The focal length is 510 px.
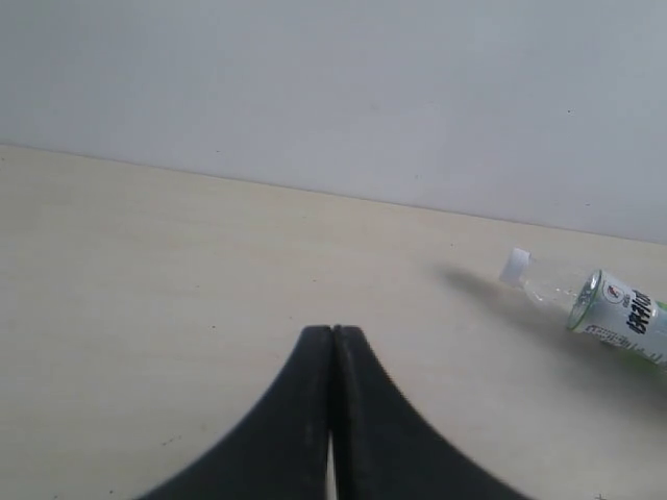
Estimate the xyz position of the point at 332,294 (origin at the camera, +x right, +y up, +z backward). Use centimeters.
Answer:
(0.2, -6.6, -50.4)

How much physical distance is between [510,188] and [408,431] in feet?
2.117

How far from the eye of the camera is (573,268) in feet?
2.114

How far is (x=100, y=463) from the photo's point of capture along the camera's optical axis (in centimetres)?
32.7

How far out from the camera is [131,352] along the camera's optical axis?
39.8cm

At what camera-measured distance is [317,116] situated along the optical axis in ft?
1.943

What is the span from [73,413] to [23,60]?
0.375m

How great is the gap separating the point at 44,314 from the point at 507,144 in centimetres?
52.5

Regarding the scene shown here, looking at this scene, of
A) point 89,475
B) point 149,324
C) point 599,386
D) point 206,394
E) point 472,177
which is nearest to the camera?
point 89,475

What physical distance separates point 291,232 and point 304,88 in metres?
0.161

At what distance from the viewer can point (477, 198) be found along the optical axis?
0.681m

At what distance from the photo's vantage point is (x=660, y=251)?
73.2 cm

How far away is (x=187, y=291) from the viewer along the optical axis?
0.463 m

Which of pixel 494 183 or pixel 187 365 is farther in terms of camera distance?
pixel 494 183

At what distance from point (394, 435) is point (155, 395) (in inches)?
13.43

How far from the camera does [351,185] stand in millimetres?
655

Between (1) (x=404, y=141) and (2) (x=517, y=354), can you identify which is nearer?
(2) (x=517, y=354)

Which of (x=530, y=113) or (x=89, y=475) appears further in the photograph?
(x=530, y=113)

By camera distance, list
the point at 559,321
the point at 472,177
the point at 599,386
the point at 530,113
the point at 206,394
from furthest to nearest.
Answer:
the point at 472,177 → the point at 530,113 → the point at 559,321 → the point at 599,386 → the point at 206,394

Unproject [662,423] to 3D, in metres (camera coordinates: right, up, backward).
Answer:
(0.297, -0.176, -0.464)

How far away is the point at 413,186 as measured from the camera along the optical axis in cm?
66.3

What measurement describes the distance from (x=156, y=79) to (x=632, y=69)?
1.730 feet

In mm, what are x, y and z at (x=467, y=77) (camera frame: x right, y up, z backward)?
(152, 167, -577)
